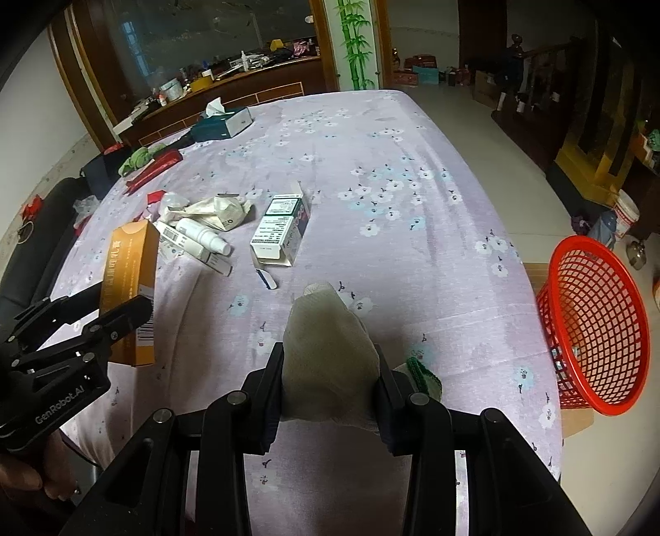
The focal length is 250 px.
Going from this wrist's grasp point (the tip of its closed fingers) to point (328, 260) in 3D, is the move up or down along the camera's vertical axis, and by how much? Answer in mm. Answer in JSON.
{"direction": "up", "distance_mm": 60}

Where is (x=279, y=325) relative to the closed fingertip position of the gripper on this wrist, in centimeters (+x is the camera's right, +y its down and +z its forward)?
(-4.2, -0.1, 9.1)

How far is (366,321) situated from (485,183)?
1745mm

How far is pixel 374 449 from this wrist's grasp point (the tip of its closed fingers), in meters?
0.090

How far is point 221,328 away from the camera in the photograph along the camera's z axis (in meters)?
0.227

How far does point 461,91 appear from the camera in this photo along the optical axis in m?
2.577

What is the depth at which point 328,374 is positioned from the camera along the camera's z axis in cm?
8.6

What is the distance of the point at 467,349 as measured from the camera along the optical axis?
17.5cm

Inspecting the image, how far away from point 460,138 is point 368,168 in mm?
2139

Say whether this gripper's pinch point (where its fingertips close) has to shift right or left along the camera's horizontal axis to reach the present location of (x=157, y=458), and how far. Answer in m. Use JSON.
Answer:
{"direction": "left", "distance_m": 0.045}

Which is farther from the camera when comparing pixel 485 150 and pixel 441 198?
pixel 485 150

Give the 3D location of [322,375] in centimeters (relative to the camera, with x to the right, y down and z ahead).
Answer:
(-0.1, 3.2, 8.5)

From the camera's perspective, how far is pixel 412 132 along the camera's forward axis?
0.380m

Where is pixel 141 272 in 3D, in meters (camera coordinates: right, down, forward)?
(-0.129, -0.009, 0.144)

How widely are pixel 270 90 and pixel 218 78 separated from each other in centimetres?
27.2

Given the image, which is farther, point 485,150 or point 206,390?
point 485,150

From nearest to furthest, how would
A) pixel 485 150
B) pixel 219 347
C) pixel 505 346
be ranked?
pixel 505 346, pixel 219 347, pixel 485 150

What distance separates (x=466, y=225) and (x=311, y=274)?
0.580 feet

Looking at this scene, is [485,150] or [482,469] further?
[485,150]

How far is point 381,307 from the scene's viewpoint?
0.212 meters

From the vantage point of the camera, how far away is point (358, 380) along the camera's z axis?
8.7cm

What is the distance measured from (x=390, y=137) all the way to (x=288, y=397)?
433 millimetres

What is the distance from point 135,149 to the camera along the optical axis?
1028mm

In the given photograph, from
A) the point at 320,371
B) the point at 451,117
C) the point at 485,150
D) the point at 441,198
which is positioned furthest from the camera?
the point at 451,117

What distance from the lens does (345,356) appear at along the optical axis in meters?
0.089

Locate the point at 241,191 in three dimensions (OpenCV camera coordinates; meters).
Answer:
(-0.126, -0.140, 0.350)

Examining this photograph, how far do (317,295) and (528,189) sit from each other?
6.751 ft
